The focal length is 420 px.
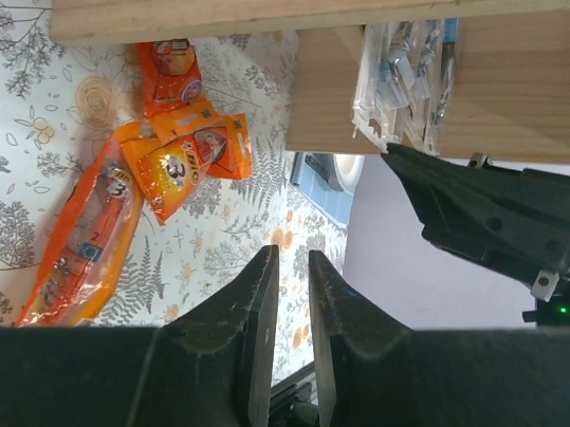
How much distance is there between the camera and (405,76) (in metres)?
0.26

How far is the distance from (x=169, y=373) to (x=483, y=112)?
0.56 m

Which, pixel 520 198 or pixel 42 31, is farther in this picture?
pixel 42 31

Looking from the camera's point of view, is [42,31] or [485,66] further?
[485,66]

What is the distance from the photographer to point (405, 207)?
0.96 meters

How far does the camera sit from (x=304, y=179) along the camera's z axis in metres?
0.70

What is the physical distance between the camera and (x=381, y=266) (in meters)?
0.97

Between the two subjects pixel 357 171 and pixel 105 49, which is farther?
pixel 357 171

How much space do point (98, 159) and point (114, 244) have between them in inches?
2.56

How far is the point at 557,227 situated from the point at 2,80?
0.35 metres

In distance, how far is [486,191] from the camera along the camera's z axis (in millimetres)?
253

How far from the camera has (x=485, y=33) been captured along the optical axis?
0.52 metres

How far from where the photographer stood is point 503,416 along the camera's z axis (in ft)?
0.10

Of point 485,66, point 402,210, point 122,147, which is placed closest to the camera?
point 122,147

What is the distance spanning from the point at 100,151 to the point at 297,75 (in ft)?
1.28

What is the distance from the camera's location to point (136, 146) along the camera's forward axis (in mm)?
330

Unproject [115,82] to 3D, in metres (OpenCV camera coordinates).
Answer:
(-0.137, -0.106, 0.336)

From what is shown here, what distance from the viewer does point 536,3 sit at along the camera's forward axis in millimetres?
164

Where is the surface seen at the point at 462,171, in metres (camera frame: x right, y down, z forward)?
(0.112, -0.026, 0.257)

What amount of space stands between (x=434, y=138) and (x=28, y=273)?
43.0cm

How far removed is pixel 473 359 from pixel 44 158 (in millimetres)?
321

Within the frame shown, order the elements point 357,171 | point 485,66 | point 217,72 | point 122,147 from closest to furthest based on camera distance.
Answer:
point 122,147 < point 217,72 < point 485,66 < point 357,171

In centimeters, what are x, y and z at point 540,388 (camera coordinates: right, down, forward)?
(1.9, 1.3, 3.0)
